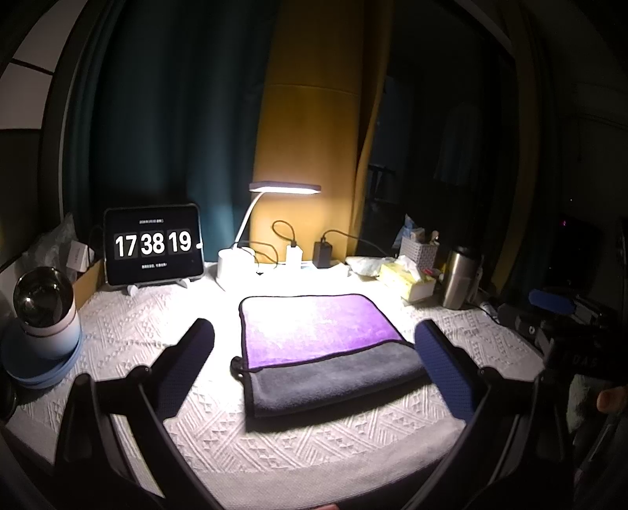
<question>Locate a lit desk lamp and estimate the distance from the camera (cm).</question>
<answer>(x=285, y=188), 42.2 cm</answer>
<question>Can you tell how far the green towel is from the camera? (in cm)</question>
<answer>no green towel in view</answer>
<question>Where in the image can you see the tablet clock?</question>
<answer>(x=153, y=245)</answer>
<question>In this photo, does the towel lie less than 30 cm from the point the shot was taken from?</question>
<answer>nope</answer>
